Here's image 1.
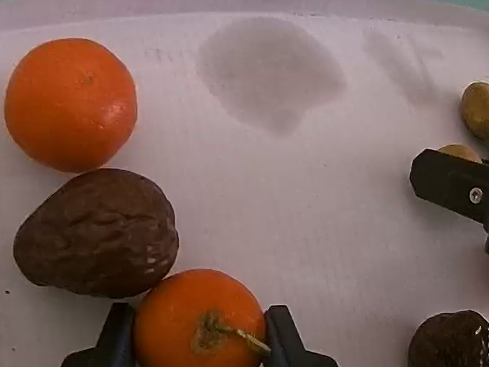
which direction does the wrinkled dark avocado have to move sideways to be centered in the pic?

right

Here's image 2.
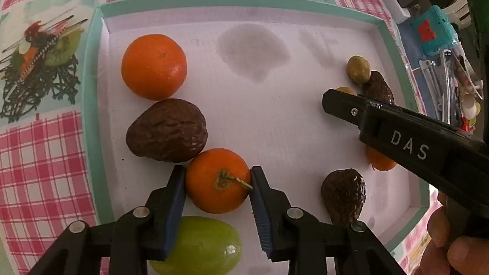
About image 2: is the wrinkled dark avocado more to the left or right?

left

